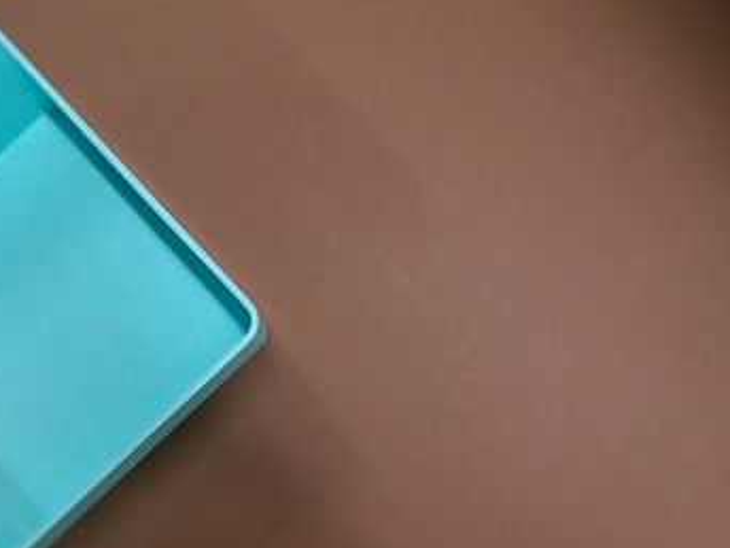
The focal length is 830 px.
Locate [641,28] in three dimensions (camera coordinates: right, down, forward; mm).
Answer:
(183, -161, 556)

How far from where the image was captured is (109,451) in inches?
21.23

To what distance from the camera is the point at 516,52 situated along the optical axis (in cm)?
55.8

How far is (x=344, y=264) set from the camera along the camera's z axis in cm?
54.7

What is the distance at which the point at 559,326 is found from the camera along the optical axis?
535mm

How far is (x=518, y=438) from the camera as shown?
52.8 cm

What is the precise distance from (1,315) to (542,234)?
36.6cm

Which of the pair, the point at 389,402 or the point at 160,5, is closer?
the point at 389,402

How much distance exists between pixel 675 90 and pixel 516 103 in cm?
10.4

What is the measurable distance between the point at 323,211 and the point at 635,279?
0.209 m

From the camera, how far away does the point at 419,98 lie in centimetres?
55.8

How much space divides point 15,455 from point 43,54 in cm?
27.4

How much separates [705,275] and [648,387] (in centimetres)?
8.2

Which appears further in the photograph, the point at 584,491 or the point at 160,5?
the point at 160,5

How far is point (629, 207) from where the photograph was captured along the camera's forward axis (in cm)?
54.2

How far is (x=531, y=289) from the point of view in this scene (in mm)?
539

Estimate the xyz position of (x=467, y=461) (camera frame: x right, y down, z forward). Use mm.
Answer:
(67, 123, 528)

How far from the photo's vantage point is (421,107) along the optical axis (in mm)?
557

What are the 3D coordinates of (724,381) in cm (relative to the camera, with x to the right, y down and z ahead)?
(23.2, 7.0, 52.6)

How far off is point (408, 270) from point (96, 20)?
10.80 inches
